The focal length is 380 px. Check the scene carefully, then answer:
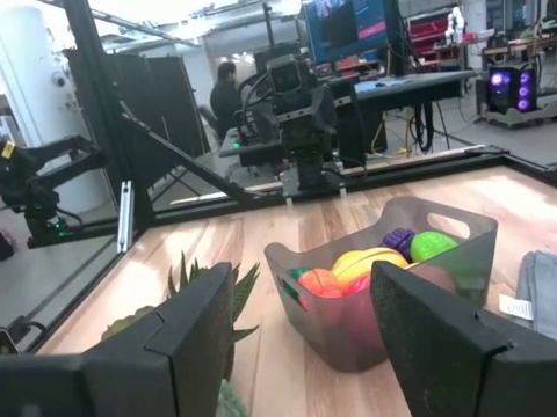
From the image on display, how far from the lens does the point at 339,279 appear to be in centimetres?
37.3

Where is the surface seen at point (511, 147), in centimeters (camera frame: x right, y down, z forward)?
(215.9, -56.7, 354.3)

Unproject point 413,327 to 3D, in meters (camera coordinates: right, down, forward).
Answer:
(0.031, 0.027, 0.086)

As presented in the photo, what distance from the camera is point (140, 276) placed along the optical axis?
0.581 m

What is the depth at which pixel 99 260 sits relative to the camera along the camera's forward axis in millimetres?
670

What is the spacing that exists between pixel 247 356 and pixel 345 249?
158 mm

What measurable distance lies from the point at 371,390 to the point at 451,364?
0.256 meters

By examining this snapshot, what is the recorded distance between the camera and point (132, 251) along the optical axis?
0.685m

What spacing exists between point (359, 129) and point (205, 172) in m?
0.533

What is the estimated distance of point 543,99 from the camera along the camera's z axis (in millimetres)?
4323

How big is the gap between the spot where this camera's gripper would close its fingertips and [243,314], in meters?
0.341

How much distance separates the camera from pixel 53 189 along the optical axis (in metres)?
0.818

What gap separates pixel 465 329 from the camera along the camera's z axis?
0.221 ft

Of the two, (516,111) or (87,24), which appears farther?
(516,111)

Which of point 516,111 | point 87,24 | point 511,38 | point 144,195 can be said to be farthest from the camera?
point 511,38

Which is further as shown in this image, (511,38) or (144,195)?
(511,38)

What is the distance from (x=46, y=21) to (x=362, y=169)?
431.2 centimetres

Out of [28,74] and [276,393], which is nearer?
[276,393]

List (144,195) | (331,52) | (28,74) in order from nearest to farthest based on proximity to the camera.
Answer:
(144,195), (331,52), (28,74)

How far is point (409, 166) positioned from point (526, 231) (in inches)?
13.02

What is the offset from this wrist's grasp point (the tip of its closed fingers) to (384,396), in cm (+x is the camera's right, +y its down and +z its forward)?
(7.4, 12.7, 18.1)

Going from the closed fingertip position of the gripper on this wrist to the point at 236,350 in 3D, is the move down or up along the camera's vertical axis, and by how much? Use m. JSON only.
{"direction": "down", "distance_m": 0.123}

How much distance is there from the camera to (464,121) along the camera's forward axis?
475.9 cm

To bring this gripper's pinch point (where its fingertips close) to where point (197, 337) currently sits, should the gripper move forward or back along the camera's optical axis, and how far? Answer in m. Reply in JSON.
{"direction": "back", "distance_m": 0.037}

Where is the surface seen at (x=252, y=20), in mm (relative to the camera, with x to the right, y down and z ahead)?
(-316, -2241, 4449)

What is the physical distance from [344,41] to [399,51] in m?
0.184

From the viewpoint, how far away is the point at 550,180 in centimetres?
60.2
